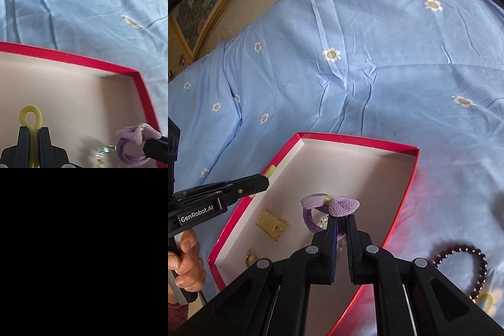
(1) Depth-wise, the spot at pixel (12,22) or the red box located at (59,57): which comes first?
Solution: the red box located at (59,57)
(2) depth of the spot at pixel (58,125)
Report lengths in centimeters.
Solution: about 18.6 cm
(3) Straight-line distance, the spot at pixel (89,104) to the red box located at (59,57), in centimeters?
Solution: about 6.5 cm
